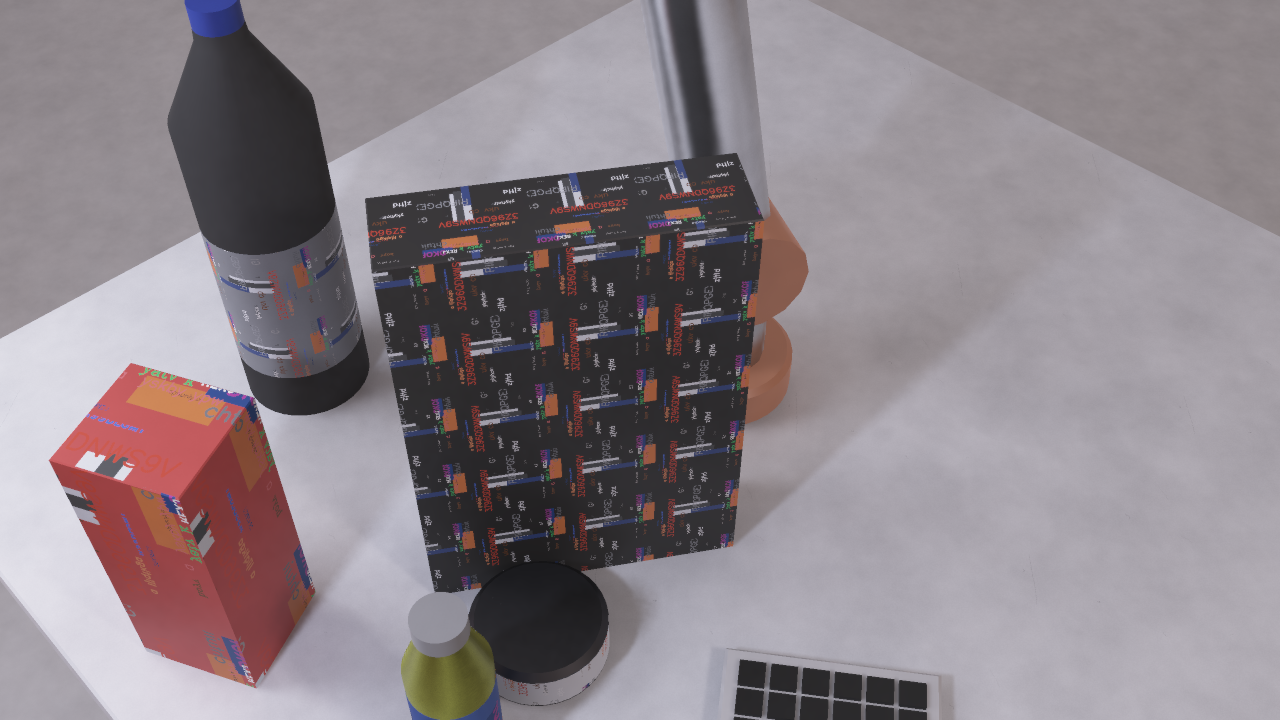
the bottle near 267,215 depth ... 0.809 metres.
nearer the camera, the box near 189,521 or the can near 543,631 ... The box.
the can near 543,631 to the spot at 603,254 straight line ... 0.251 metres.
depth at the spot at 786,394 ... 0.958 metres.
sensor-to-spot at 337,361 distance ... 0.921 metres.
